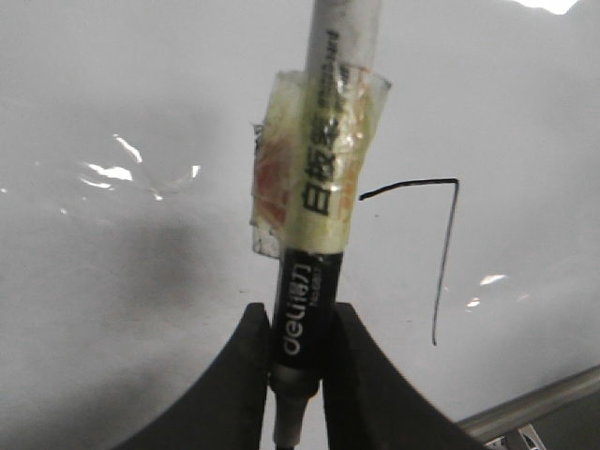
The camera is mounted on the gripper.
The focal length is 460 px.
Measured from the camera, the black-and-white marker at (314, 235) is 4 inches away.
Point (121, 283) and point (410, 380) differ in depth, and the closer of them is point (121, 283).
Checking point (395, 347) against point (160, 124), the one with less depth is point (160, 124).
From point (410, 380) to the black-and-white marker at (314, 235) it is 7 inches.
